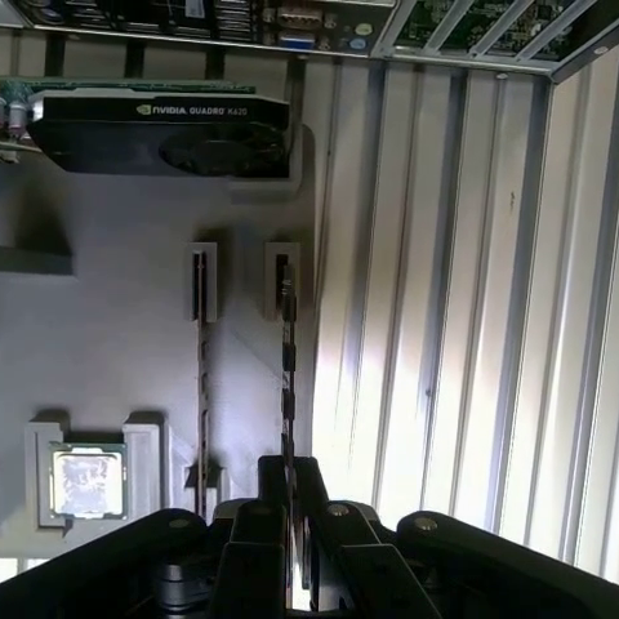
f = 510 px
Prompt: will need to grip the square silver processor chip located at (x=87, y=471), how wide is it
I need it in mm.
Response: A gripper closing on the square silver processor chip located at (x=87, y=471) needs an opening of about 35 mm.

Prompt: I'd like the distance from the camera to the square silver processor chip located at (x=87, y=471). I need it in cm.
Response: From where the picture was taken, the square silver processor chip located at (x=87, y=471) is about 23.9 cm away.

